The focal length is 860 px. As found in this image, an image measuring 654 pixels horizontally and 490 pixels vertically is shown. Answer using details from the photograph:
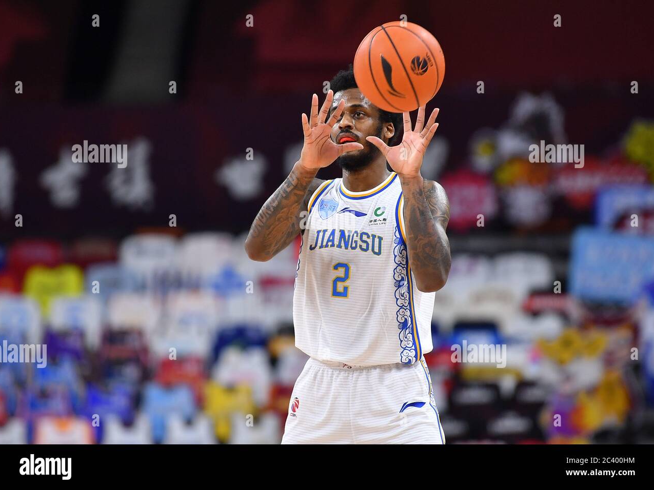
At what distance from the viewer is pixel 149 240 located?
277 inches

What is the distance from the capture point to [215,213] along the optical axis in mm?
7051

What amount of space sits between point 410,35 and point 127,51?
13.7 ft

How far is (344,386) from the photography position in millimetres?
3420

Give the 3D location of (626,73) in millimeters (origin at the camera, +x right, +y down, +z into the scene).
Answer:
(2469, -1418, 7077)

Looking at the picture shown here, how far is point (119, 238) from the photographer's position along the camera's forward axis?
703cm

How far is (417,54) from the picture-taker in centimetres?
359

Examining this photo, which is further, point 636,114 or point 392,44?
point 636,114

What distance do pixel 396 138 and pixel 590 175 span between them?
3591 millimetres

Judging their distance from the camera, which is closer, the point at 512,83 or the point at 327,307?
the point at 327,307

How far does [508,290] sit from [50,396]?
3746 mm

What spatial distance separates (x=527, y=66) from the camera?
710cm

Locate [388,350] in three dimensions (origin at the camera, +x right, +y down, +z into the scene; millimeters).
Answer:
(242, 419, 3400)

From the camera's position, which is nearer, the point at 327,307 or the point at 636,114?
the point at 327,307

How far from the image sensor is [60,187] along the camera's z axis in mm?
7098

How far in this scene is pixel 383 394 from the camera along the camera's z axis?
11.1 feet

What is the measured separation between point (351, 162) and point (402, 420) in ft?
3.55

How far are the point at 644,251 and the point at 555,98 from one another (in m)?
1.44

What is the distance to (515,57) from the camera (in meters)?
7.10

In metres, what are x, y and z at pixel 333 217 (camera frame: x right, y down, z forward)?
(0.03, -0.12, 3.60)

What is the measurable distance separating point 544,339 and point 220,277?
8.70ft
